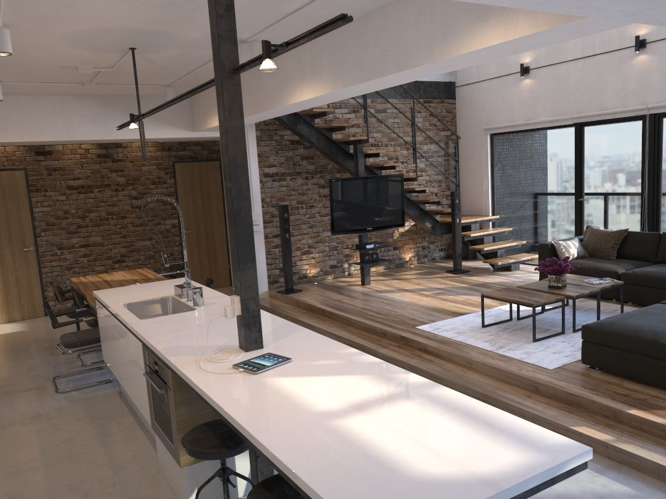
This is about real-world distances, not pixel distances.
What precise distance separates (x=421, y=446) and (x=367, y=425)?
0.24 m

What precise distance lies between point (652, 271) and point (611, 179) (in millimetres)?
1962

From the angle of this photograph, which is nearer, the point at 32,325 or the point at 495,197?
the point at 32,325

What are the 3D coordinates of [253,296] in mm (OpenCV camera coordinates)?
(-411, 199, 3002)

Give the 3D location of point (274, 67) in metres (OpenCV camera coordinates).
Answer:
(-0.23, -0.76, 2.29)

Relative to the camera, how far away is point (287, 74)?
5.07 meters

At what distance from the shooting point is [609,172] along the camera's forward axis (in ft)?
24.7

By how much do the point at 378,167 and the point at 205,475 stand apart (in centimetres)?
587

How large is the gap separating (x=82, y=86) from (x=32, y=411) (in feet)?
11.0

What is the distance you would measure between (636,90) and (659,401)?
4682 mm

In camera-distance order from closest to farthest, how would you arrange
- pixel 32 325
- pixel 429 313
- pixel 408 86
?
pixel 429 313, pixel 32 325, pixel 408 86

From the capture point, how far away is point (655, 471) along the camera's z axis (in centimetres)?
321

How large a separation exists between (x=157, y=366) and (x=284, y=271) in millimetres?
4634

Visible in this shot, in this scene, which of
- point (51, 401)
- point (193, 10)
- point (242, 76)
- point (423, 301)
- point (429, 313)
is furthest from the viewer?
point (423, 301)

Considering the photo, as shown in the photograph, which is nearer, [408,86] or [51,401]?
[51,401]

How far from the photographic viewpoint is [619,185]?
24.4ft

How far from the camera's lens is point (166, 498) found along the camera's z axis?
11.0 feet

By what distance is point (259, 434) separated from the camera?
6.71ft

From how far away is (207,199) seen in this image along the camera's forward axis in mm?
9395

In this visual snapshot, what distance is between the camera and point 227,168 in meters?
2.89

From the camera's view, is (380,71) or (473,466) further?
(380,71)

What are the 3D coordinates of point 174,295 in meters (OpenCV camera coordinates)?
(-1.27, 0.30, 4.64)

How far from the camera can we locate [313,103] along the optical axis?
5166 millimetres
